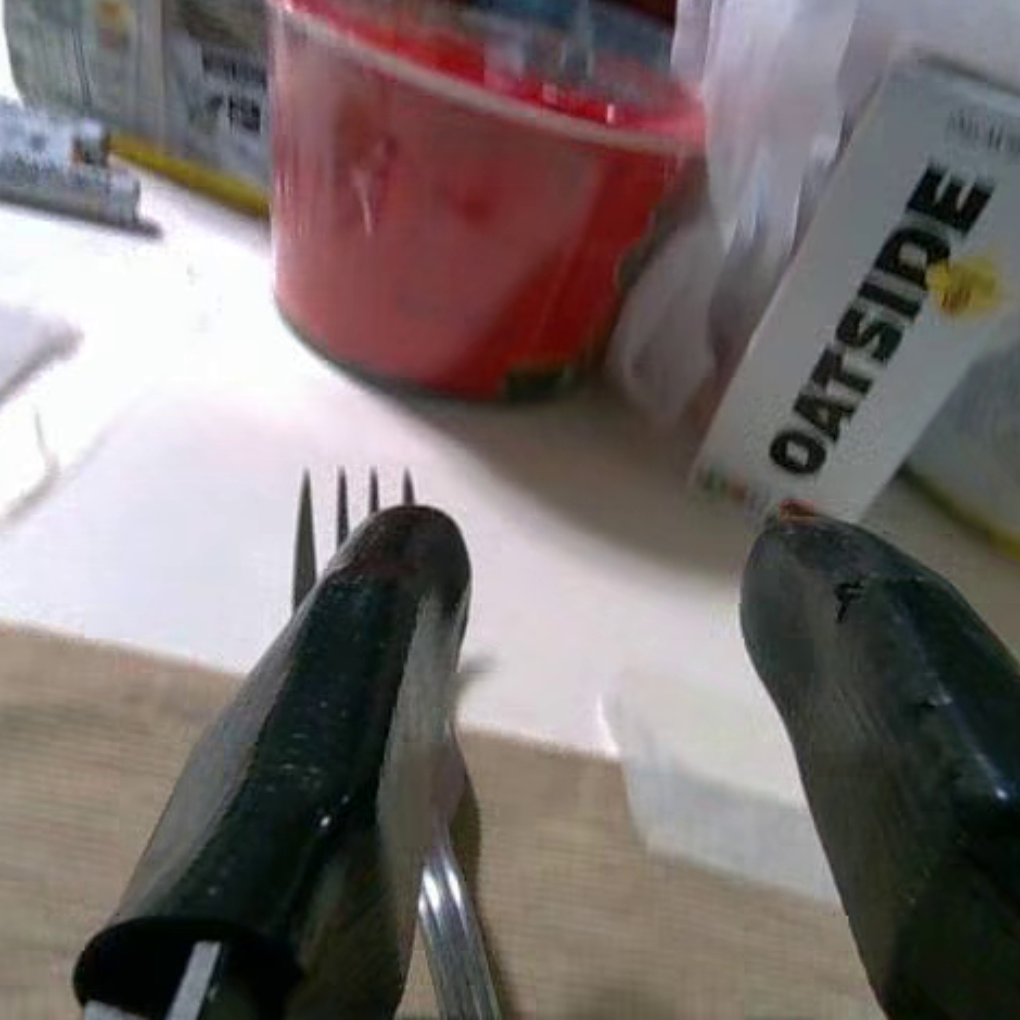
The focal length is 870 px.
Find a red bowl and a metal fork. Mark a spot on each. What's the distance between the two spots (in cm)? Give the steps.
Red bowl: at (461, 220), depth ≈ 21.3 cm
Metal fork: at (304, 556), depth ≈ 18.0 cm
Gap in the image plane ≈ 8.5 cm
Depth gap = 21.3 - 18.0 = 3.3 cm
Distance = √(gap in the image plane² + depth gap²) = √(8.5² + 3.3²) = 9.1 cm
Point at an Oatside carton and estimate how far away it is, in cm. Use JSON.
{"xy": [886, 328], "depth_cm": 19.7}
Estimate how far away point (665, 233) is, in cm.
22.7
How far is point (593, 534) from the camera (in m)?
0.214
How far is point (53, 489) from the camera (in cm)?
17.4
